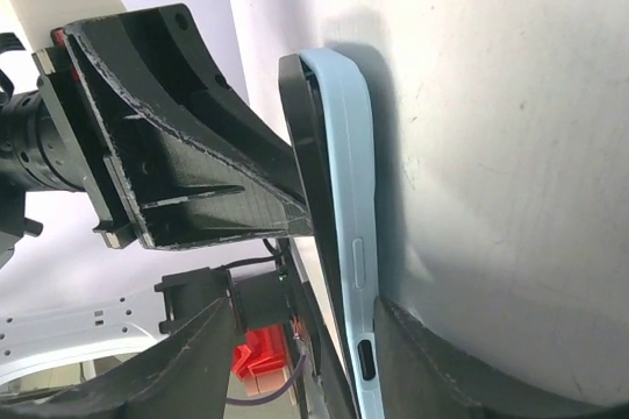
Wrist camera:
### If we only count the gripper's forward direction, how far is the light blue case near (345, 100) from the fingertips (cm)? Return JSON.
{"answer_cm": 2.9}

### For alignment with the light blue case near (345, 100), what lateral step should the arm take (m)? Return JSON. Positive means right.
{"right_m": 0.012}

